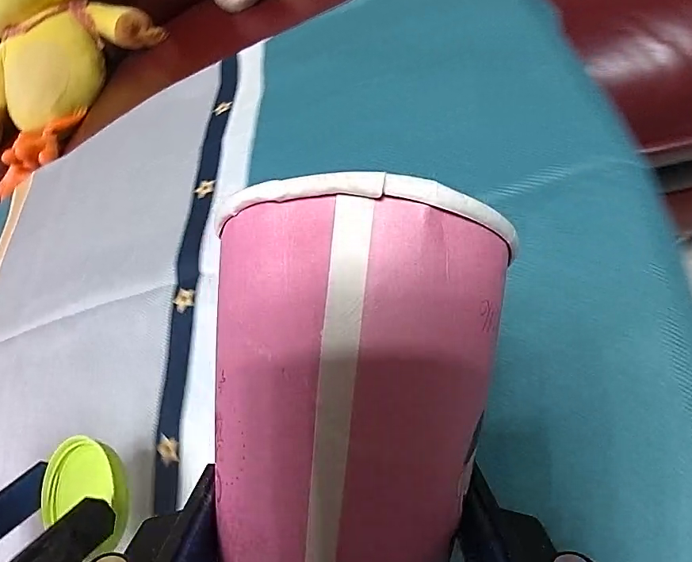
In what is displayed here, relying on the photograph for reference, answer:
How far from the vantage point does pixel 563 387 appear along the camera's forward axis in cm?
16.6

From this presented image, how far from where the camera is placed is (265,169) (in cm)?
30.6

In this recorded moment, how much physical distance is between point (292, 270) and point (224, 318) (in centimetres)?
2.0

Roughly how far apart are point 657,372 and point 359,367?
0.13 meters

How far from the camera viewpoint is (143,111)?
439 mm

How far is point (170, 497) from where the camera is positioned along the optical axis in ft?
0.72

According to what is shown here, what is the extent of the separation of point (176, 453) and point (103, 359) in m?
0.10

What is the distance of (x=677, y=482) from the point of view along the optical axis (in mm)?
129

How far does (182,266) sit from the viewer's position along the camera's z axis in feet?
0.97

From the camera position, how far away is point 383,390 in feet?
0.26

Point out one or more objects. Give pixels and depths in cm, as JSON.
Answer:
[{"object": "pink paper cup", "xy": [357, 397], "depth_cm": 7.9}]

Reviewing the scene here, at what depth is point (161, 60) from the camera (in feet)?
2.03

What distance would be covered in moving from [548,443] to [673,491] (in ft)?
0.17

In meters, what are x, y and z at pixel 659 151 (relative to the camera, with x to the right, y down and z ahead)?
(0.280, -0.128, 0.366)

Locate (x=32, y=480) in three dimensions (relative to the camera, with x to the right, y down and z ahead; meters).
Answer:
(-0.141, 0.084, 0.171)

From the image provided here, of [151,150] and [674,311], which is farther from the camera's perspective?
[151,150]

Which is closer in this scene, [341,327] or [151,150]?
[341,327]

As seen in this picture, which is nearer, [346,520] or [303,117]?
[346,520]
